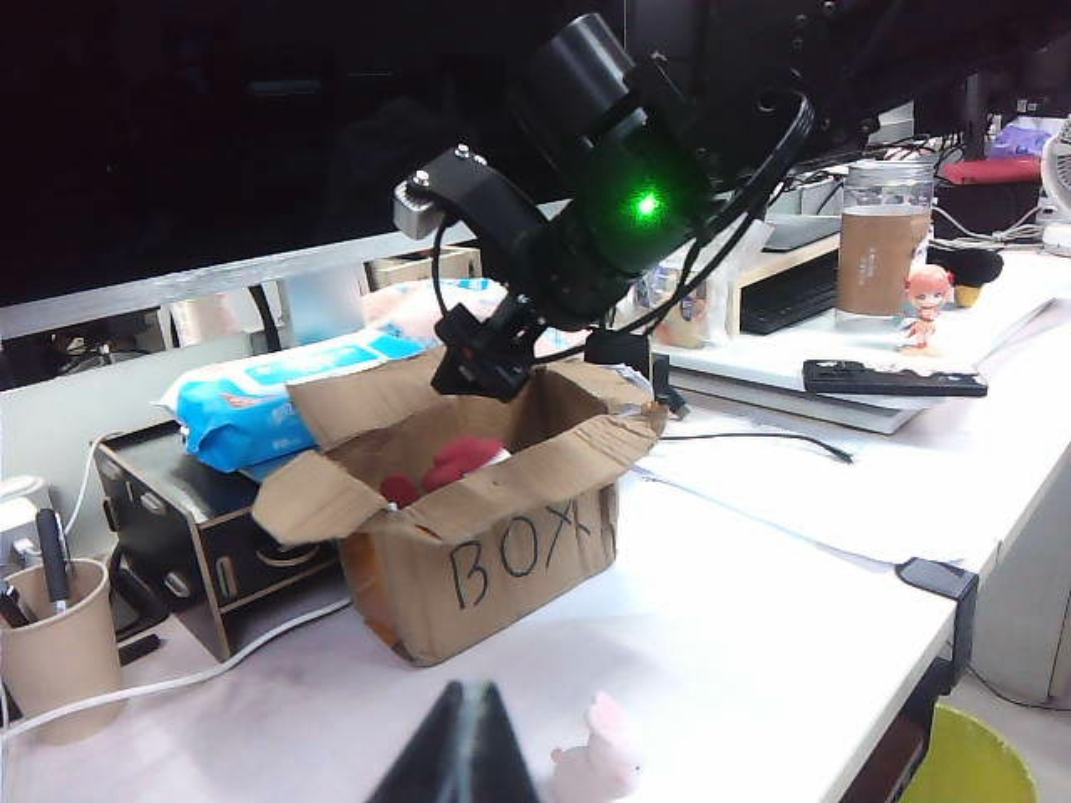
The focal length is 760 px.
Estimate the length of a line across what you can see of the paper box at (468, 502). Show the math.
Physical span ~ 24.1 cm
Endpoints: (313, 452), (614, 549)
Span in the image = sqrt((614 - 313)**2 + (549 - 452)**2) = 316 px
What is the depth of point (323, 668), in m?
0.52
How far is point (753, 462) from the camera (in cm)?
76.3
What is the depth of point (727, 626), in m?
0.53
